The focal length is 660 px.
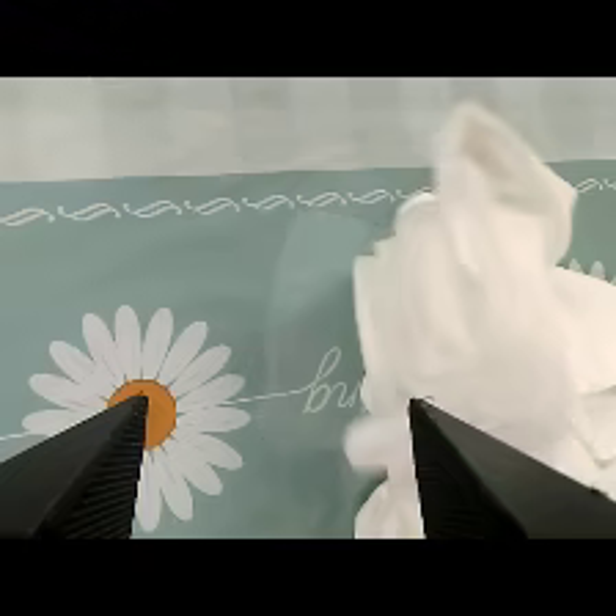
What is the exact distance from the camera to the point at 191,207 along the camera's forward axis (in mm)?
380

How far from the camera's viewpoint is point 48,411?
1.118 feet

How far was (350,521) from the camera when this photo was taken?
39.0 centimetres

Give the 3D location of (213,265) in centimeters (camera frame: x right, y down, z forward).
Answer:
(-4.3, -3.1, 38.0)

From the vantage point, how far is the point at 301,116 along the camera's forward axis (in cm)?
41.1

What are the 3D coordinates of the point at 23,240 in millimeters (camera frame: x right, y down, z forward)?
(-139, -41, 348)

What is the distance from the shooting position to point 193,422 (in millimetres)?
366

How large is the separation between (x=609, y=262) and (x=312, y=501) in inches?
11.10

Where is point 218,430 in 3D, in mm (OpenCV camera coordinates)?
(-38, 62, 370)

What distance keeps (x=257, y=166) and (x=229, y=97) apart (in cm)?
4.4

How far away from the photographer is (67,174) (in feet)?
1.18

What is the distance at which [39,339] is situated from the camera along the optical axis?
1.129ft

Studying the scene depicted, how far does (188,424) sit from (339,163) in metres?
0.19

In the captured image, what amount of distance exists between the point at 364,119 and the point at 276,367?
17.1 cm

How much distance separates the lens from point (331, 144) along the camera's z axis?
41.6 cm

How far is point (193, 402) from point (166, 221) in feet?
0.34

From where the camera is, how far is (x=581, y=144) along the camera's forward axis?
0.48 meters
